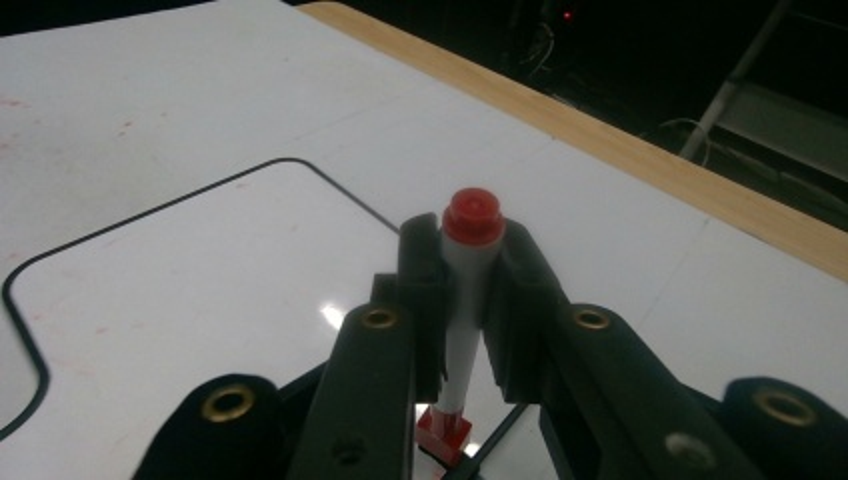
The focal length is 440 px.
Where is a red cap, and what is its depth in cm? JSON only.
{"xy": [473, 221], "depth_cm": 8.2}
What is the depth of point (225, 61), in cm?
37.5
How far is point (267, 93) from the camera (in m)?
0.343
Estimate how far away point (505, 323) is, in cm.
8.1
